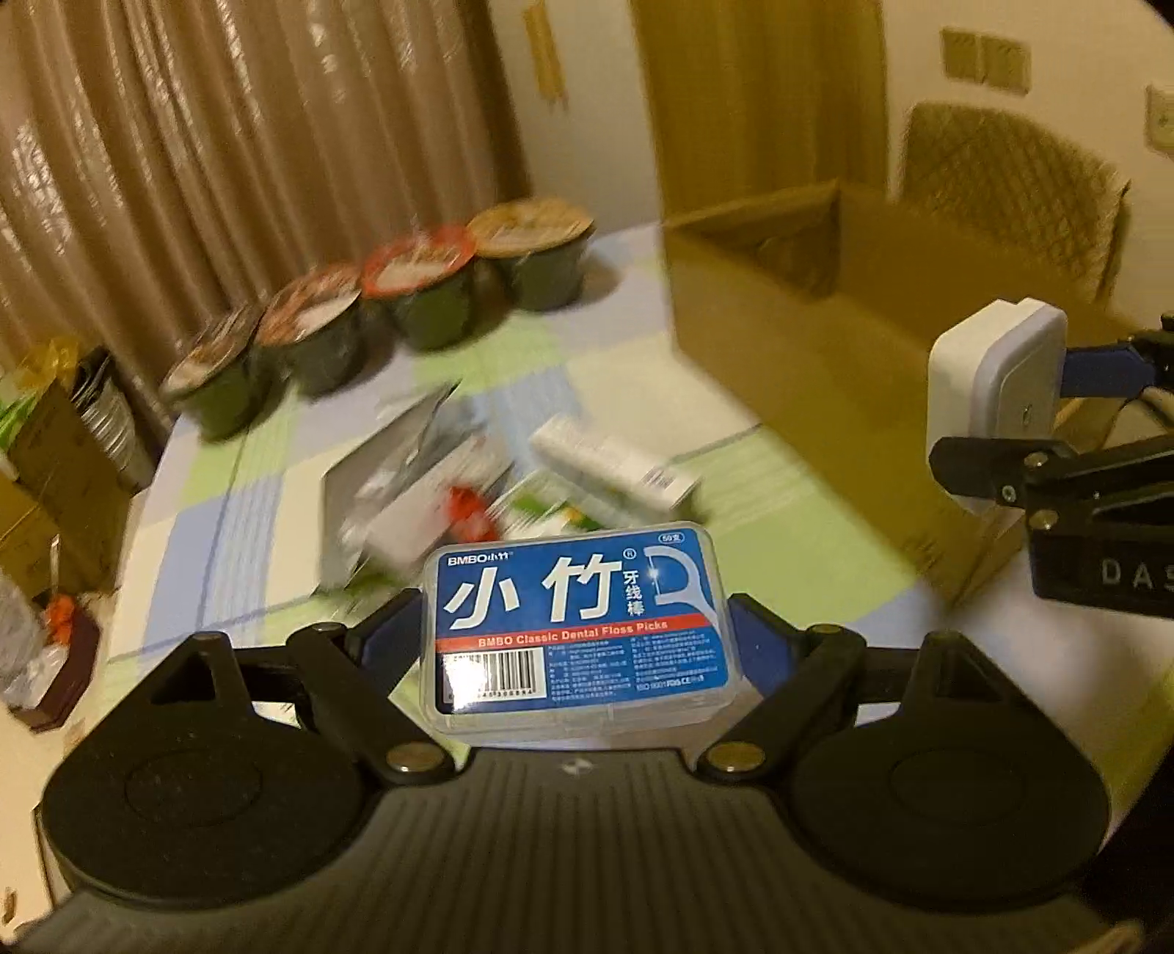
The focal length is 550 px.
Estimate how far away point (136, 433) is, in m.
1.198
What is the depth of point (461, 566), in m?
0.144
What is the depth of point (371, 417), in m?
0.513
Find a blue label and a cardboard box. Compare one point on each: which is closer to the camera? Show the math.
Blue label: pixel (580, 621), depth ≈ 13.5 cm
Cardboard box: pixel (837, 359), depth ≈ 27.7 cm
Comparison: 13.5 < 27.7
Closer to the camera: blue label
